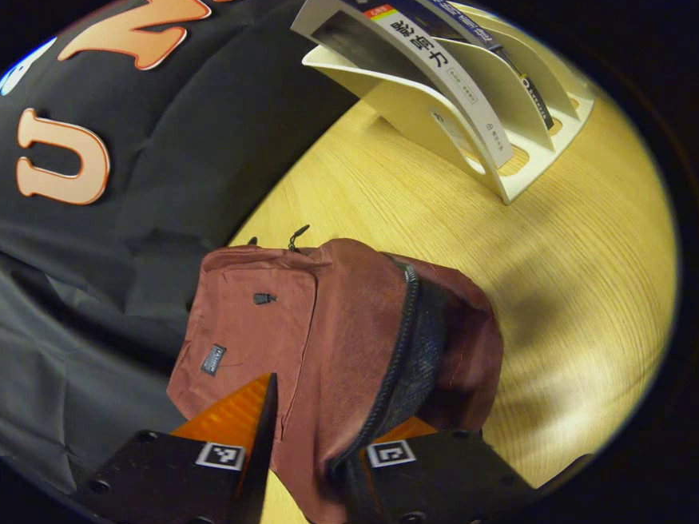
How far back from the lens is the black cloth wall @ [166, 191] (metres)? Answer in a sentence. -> The black cloth wall @ [166, 191] lies at roughly 0.438 m from the camera.
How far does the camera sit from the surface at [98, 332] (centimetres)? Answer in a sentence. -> In this image, the depth of the surface at [98, 332] is roughly 45.0 cm.
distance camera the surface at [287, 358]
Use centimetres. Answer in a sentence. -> The distance from the camera to the surface at [287, 358] is 24.2 cm.
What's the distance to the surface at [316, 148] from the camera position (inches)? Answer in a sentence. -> Seen from the camera, the surface at [316, 148] lies at a depth of 19.8 in.
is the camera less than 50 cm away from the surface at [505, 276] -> yes
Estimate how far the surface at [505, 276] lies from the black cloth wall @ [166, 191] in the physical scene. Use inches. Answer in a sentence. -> The surface at [505, 276] lies at a distance from the black cloth wall @ [166, 191] of about 24.3 in.
